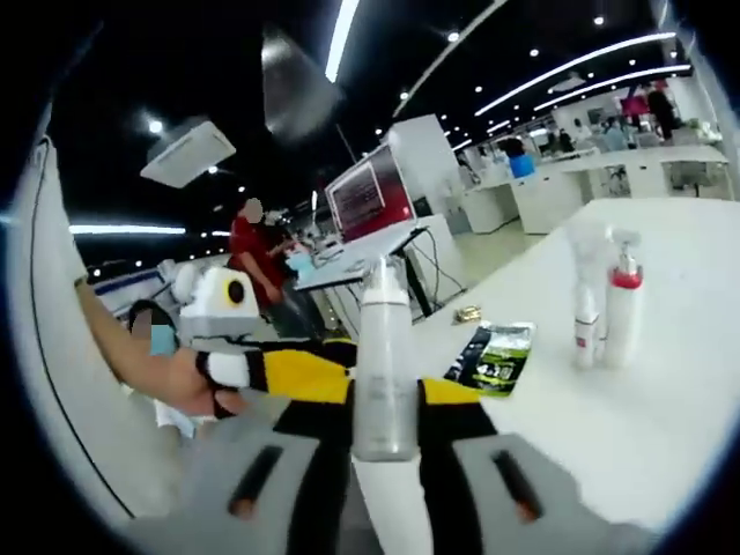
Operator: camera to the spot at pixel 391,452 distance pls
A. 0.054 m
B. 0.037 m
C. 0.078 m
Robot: C. 0.078 m
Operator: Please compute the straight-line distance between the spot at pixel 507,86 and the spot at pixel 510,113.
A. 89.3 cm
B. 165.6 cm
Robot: A. 89.3 cm
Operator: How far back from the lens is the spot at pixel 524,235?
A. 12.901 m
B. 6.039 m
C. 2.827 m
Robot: C. 2.827 m
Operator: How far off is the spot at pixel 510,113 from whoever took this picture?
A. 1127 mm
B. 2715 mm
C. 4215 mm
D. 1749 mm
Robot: C. 4215 mm
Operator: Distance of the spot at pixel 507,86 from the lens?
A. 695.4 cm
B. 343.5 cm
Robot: B. 343.5 cm
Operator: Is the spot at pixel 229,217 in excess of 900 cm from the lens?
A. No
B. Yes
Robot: A. No
